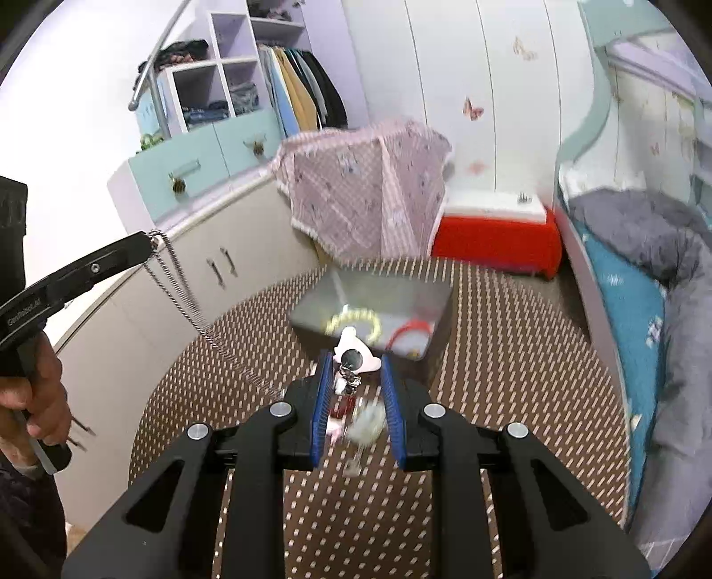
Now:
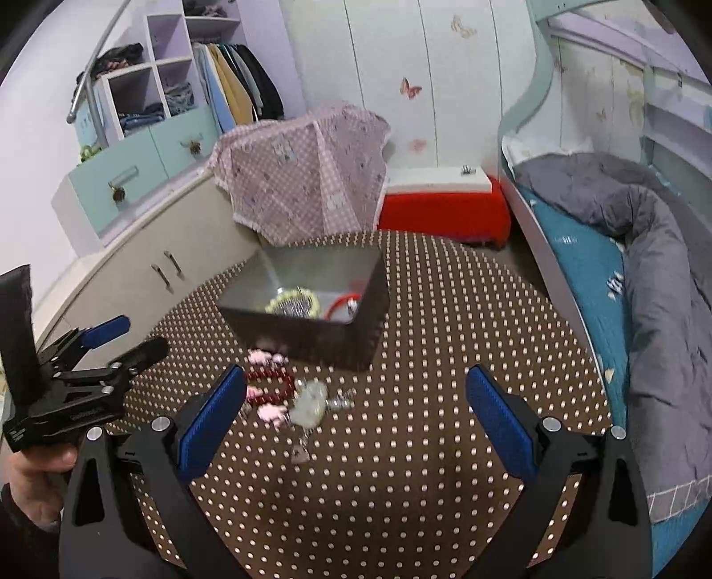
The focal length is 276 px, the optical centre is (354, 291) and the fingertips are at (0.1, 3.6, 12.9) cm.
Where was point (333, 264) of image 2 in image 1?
[399, 289]
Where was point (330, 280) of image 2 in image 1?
[396, 307]
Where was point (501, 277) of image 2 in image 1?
[551, 319]
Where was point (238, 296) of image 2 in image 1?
[308, 313]
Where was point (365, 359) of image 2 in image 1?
[425, 386]
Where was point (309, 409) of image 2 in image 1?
[367, 428]
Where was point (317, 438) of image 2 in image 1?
[370, 456]
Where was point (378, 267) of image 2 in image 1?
[448, 303]
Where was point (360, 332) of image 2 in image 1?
[425, 362]
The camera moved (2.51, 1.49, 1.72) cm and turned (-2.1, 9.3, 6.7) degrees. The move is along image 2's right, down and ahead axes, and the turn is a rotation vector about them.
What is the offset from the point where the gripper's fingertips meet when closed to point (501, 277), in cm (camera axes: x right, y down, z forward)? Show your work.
In image 1: (551, 319)
Lens distortion: too large to triangulate
Estimated depth ≈ 28.1 cm
Right of the camera ≈ 16.6 cm
Down from the camera ≈ -1.5 cm
From the fingertips = (right, down, depth) - fingertips = (16.6, -1.5, 28.1) - (0.1, 3.6, 12.9) = (16.5, -5.1, 15.2) cm
Between the fingers? no
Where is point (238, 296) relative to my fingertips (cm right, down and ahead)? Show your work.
In image 1: (308, 313)
Lens distortion: too large to triangulate
Estimated depth ≈ 26.6 cm
Right of the camera ≈ -12.0 cm
Down from the camera ≈ 0.6 cm
From the fingertips = (right, down, depth) - fingertips = (-12.0, 0.6, 26.6) - (0.1, 3.6, 12.9) = (-12.1, -3.0, 13.7) cm
Between the fingers? no
